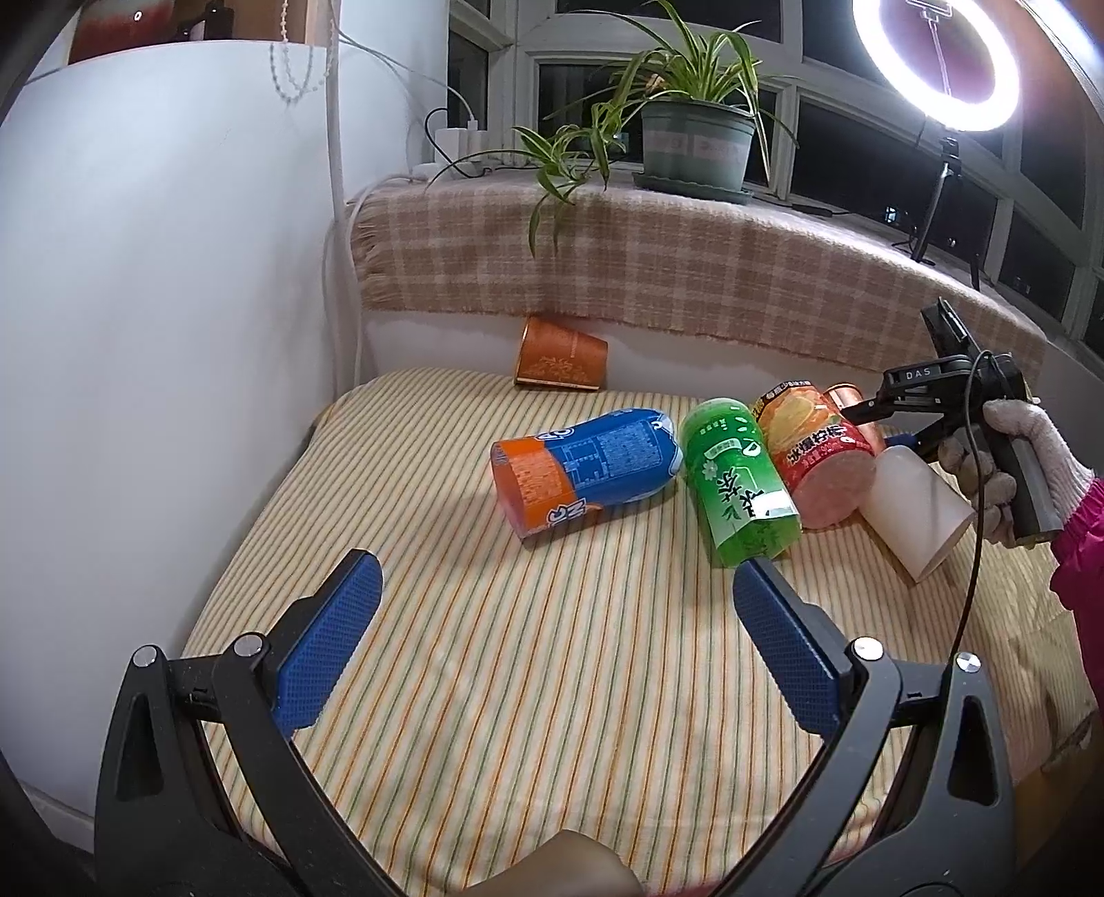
Operator: Please estimate the real-world length of the orange cup at [553, 356], taking its longest visible dimension.
(a) 8.4 centimetres (b) 13.3 centimetres
Robot: (a) 8.4 centimetres
Operator: Of the green bottle and the orange cup at [553, 356], which lies nearer to the camera?
(a) the green bottle (b) the orange cup
Robot: (a) the green bottle
Operator: What's the as-the-crow-flies distance from the white cylinder at [914, 530] to the green bottle at [745, 506]?
(a) 3.5 centimetres (b) 7.2 centimetres (c) 14.8 centimetres
Robot: (c) 14.8 centimetres
